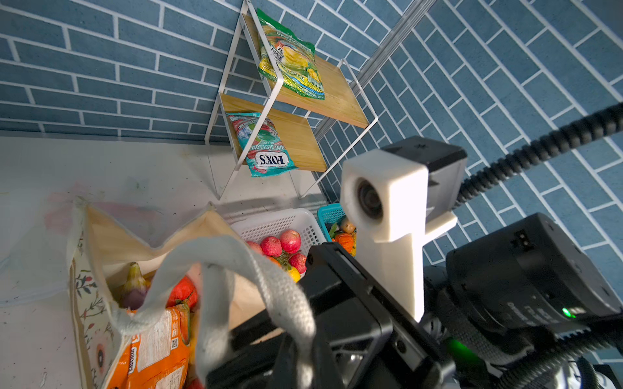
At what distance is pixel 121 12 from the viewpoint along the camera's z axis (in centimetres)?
35.9

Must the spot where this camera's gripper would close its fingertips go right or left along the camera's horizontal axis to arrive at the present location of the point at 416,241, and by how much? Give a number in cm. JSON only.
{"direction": "right", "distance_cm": 5.0}

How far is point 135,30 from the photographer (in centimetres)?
38.6

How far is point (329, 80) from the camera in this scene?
534 mm

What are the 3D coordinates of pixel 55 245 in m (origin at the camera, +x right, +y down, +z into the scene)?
(-0.432, 0.052, 0.379)

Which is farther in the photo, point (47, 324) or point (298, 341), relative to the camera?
point (47, 324)

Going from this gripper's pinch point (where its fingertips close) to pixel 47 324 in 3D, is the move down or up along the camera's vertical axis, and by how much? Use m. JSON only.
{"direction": "down", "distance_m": 0.111}

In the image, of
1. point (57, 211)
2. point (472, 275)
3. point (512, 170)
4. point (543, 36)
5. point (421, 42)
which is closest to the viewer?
point (512, 170)

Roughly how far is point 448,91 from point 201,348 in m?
0.757

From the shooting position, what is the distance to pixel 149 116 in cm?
52.9

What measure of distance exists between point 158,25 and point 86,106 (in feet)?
0.741

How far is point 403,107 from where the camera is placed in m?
0.684

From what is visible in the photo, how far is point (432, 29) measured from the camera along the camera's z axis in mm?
601

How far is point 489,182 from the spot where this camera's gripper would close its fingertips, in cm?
11.2

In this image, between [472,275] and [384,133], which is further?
[384,133]

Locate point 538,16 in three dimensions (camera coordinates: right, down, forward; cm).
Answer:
(49.7, -38.9, 46.6)

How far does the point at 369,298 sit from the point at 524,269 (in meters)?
0.091

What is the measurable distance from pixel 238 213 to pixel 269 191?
5.58 inches

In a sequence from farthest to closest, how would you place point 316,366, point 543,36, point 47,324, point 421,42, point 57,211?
point 421,42
point 543,36
point 57,211
point 47,324
point 316,366

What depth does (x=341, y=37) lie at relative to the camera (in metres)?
0.586

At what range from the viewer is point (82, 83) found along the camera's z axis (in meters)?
0.417

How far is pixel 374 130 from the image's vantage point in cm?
76.2

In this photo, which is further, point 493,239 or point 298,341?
point 493,239

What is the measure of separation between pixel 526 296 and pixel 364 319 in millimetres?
95

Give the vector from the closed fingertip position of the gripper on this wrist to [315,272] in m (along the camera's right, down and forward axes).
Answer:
(0.008, -0.016, 0.040)

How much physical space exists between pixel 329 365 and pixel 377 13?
757 mm

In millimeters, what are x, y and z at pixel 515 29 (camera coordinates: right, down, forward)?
(475, -384, 491)
